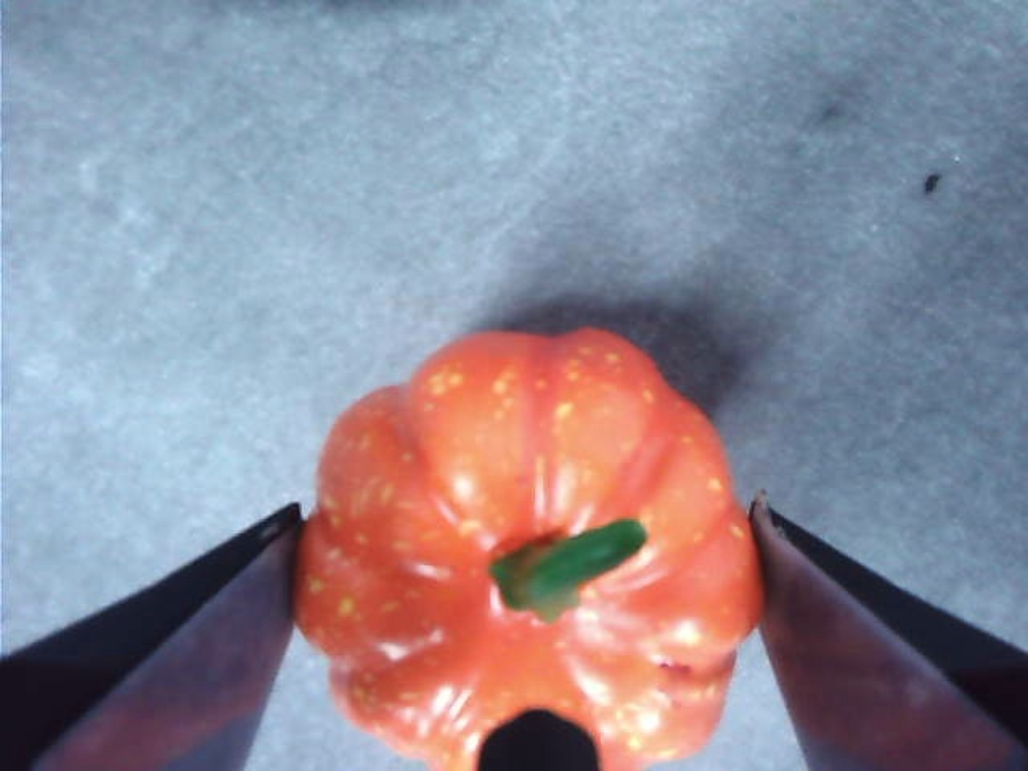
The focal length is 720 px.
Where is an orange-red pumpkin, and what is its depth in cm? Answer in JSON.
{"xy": [532, 609], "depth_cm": 9.3}
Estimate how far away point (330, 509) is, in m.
0.103
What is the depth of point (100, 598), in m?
0.178
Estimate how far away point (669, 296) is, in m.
0.154
